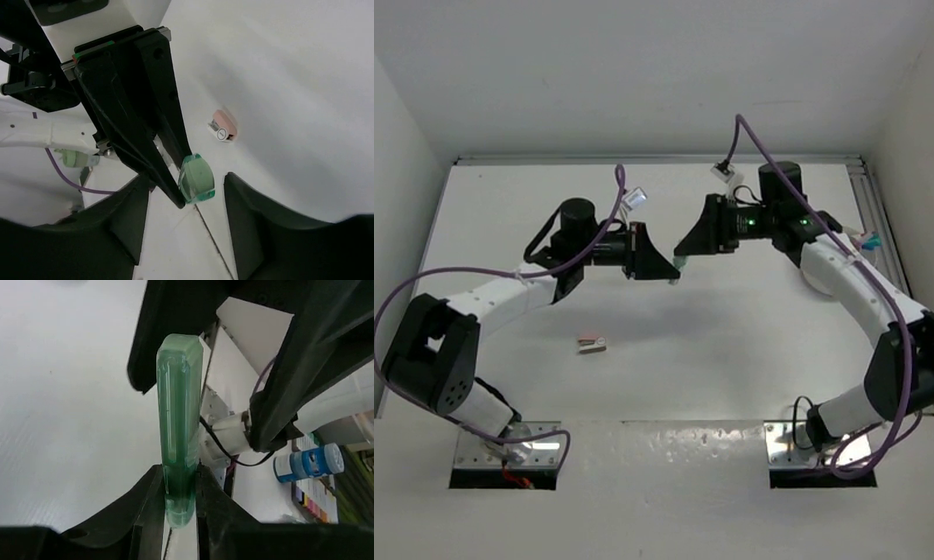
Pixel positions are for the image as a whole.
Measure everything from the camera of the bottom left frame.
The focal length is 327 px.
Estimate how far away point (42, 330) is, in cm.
37.6
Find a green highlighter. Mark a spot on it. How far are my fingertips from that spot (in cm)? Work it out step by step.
Where the fingertips would meet: pixel (177, 473), depth ≈ 14.9 cm
Green highlighter: pixel (180, 415), depth ≈ 11.4 cm
Forward = object depth − fingertip depth = 11.4 − 14.9 = -3.5 cm
Right of the fingertips ≈ 0.3 cm
Down from the fingertips ≈ -2.4 cm
Straight-line distance = √(forward² + right² + down²) = √((-3.5)² + 0.3² + (-2.4)²) = 4.3 cm
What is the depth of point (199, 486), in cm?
11.3
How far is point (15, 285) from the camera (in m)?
0.364
